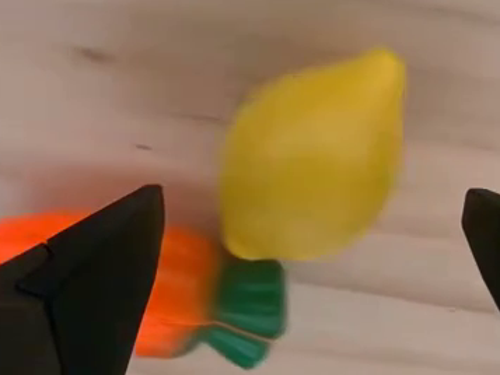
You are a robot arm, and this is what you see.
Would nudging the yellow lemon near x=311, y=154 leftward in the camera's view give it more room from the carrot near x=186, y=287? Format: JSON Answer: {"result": "no"}
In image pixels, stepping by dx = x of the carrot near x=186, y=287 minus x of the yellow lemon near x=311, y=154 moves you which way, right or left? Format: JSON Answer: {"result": "left"}
